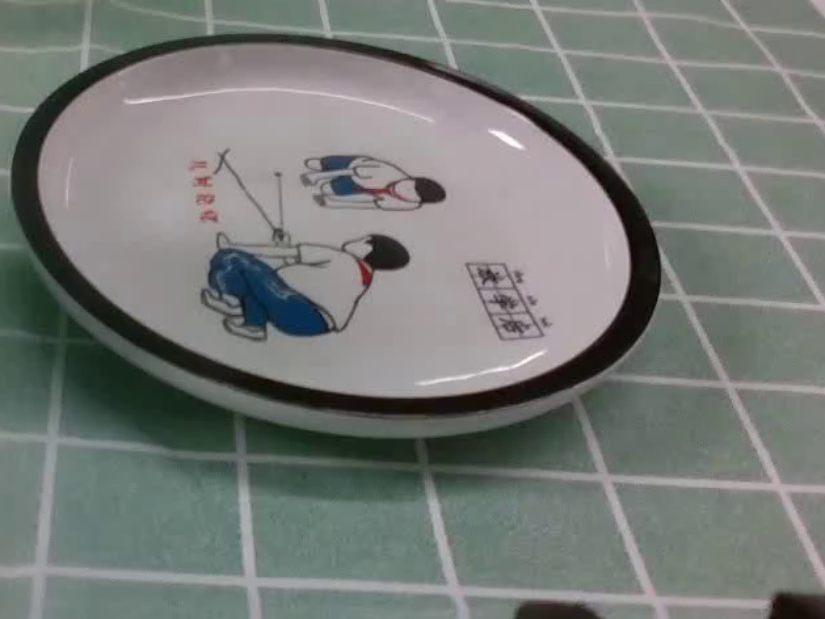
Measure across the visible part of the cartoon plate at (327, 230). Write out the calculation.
True size ≈ 18.4 cm
Edge pixels: (14, 157), (649, 316)
Apparent size = sqrt((649 - 14)^2 + (316 - 157)^2) = 655 px
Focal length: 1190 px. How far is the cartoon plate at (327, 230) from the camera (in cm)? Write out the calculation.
Distance = focal length * true size / apparent size = 1190 * 18.4 / 655 = 33.4 cm
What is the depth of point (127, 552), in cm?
27.2
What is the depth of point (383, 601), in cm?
27.2
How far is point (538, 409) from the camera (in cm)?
29.9
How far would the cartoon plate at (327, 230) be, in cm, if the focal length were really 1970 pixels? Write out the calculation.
Distance = focal length * true size / apparent size = 1970 * 18.4 / 655 = 55.3 cm
